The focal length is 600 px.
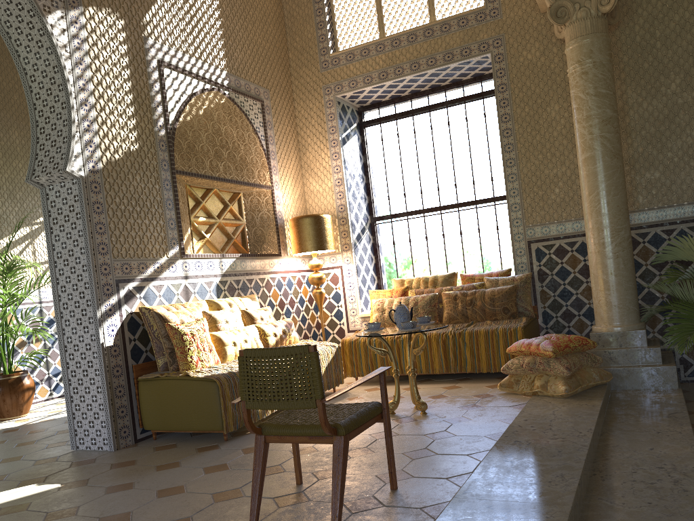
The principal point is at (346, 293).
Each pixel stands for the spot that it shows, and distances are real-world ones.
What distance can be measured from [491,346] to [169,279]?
4491 mm

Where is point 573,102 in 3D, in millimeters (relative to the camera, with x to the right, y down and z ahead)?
(3135, -2651, 8324)

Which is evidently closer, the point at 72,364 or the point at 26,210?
the point at 72,364

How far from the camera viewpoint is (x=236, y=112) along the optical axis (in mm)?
9503

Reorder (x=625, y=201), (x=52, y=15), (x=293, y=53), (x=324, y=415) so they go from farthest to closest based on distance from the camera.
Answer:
(x=293, y=53) → (x=625, y=201) → (x=52, y=15) → (x=324, y=415)

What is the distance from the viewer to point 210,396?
21.6 ft

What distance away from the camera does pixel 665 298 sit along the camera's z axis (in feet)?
28.4

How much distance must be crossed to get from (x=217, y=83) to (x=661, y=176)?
21.9ft

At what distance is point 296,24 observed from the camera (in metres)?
11.1

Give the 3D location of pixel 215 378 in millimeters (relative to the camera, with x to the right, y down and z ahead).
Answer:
(-1429, 916, 6537)

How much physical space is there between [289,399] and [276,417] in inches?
21.3

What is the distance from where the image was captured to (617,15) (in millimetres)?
8414

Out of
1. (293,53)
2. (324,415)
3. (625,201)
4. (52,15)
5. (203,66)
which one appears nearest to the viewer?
(324,415)

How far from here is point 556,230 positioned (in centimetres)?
926

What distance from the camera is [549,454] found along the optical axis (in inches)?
193

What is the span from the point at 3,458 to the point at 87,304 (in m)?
2.15

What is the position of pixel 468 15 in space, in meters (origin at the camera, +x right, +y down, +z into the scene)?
(1.95, -4.47, 9.64)

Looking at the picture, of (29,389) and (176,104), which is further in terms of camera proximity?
(29,389)

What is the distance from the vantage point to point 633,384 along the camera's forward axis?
7.73 meters

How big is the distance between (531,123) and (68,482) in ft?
26.1

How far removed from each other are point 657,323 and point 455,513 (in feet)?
20.4

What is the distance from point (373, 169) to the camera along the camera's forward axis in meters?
12.0

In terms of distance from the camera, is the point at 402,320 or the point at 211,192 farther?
the point at 211,192
